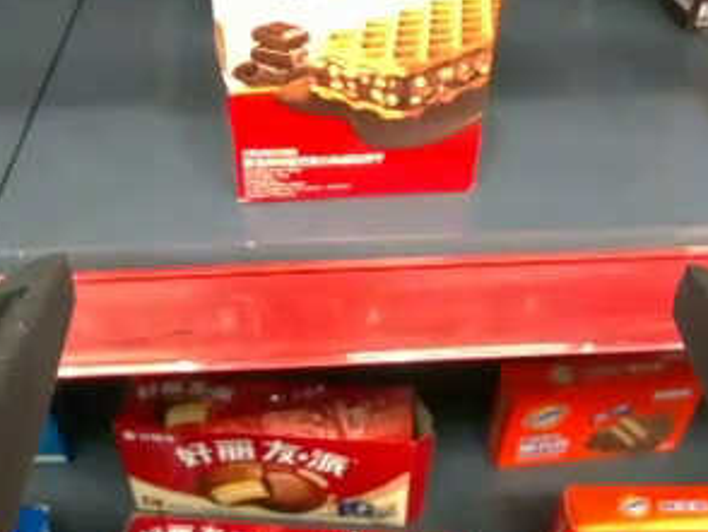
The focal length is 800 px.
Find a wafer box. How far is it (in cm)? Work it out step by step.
Position in the image: (352, 20)
Endpoints: (217, 38), (497, 38)
Size in pixels = 497 - 217 = 280 px
Physical size: about 9.7 cm
Distance from the camera = focal length * physical size / size in pixels = 800 * 9.7 / 280 = 27.7 cm
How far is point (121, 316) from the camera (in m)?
0.29
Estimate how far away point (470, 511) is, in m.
0.66
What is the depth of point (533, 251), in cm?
30.6
